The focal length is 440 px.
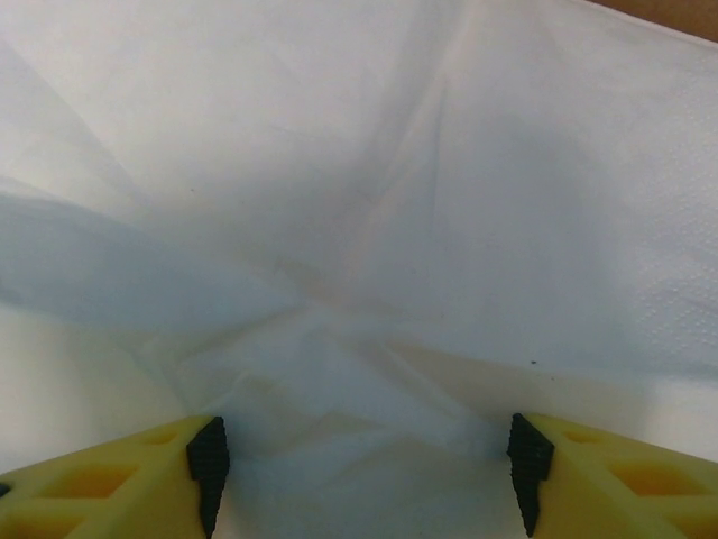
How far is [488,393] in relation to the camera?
8.8 cm

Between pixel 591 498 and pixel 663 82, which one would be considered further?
pixel 663 82

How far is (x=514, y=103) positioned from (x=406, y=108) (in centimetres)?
2.6

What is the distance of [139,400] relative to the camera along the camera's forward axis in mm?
82

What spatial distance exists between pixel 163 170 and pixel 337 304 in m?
0.044

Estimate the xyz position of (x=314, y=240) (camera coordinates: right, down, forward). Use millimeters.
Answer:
(-9, -7, 88)

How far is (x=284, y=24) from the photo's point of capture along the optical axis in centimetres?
9.2

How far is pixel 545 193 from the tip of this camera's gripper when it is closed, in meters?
0.065

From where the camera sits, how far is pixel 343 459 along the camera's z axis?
84 millimetres

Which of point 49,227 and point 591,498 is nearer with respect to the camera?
point 591,498

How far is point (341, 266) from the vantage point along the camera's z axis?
0.088 metres

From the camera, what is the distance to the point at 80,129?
3.44 inches

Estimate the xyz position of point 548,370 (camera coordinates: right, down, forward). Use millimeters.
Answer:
(38, 19, 88)

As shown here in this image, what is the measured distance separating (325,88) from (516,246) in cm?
5.2

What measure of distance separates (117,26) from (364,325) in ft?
0.263

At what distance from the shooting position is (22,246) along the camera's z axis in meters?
0.081

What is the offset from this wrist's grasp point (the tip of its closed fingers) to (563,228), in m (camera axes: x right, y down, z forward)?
(0.042, -0.044, 0.001)

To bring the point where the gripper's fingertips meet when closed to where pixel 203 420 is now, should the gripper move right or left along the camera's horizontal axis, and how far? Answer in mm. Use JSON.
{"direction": "left", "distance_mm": 32}

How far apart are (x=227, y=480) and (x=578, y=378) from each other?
73mm

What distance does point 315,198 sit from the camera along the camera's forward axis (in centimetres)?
8.9

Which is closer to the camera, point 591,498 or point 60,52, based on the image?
point 591,498

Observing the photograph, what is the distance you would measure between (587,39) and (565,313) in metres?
0.067

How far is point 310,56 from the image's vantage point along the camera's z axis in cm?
9.2

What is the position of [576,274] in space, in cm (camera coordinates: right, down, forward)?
(4.5, 0.0, 9.2)
